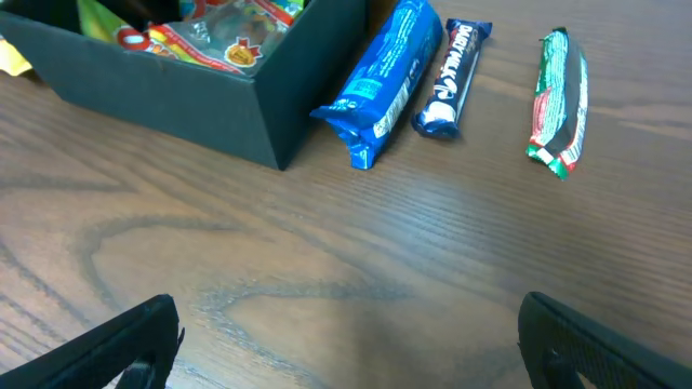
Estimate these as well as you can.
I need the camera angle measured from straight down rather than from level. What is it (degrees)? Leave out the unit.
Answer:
33
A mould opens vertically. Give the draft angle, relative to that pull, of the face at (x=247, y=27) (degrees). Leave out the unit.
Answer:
67
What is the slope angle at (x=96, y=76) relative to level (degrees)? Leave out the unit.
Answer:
86
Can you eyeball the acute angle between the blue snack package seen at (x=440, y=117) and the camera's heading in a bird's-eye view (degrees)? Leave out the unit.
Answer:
24
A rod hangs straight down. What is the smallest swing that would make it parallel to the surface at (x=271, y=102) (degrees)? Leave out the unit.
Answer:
1
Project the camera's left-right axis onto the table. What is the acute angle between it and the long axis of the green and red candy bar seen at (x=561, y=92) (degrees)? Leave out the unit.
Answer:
69
